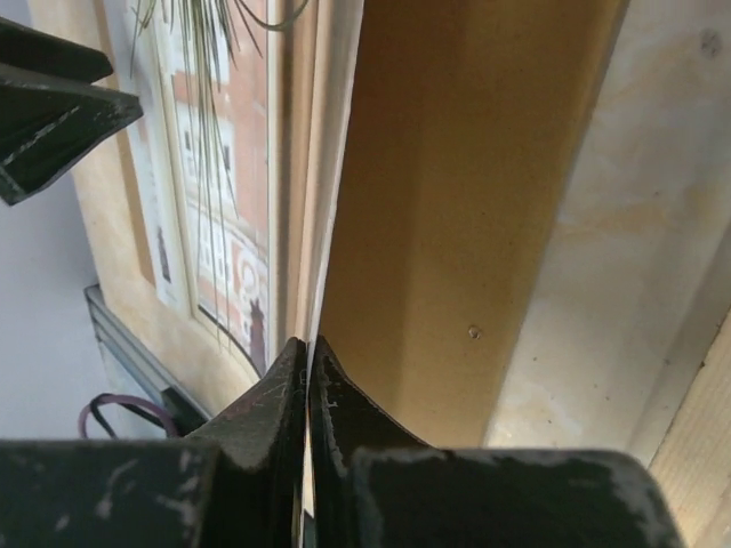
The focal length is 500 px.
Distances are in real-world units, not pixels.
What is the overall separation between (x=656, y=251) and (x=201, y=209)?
0.754 feet

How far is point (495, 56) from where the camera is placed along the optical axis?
13.8 centimetres

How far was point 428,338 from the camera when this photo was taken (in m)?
0.191

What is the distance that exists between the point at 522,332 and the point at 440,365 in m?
0.041

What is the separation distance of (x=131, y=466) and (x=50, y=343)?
645 mm

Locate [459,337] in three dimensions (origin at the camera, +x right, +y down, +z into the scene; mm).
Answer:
(33, 23, 180)

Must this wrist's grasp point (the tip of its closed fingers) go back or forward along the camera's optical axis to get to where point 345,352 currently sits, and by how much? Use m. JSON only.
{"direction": "forward", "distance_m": 0.084}

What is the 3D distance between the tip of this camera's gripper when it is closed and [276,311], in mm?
108

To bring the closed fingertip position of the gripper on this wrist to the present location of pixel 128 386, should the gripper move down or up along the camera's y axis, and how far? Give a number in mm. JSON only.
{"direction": "down", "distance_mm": 109}

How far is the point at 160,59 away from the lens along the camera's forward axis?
0.847 ft

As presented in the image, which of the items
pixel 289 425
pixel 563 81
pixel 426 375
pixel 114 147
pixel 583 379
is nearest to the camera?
pixel 289 425

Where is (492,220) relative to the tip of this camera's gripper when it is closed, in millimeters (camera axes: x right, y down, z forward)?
(56, -38, 7)

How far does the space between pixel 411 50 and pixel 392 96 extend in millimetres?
16

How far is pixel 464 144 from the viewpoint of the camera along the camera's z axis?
0.153m

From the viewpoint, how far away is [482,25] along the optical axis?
0.137m

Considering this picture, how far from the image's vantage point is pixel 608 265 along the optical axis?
13.6 cm

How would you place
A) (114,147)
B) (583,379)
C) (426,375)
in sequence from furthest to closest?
1. (114,147)
2. (426,375)
3. (583,379)

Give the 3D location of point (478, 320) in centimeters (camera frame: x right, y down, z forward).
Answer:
(3.8, 1.6, 17.2)

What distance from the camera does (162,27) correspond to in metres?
0.246

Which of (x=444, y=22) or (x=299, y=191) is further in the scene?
(x=299, y=191)

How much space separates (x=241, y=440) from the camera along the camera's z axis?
0.073 meters

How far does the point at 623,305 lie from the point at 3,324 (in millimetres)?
604

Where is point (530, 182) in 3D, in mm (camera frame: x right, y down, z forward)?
(46, -26, 143)

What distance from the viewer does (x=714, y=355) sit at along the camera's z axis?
0.125 m

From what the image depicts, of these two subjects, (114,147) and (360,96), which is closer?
(360,96)

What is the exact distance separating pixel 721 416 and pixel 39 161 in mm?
290

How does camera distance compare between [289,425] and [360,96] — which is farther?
[360,96]
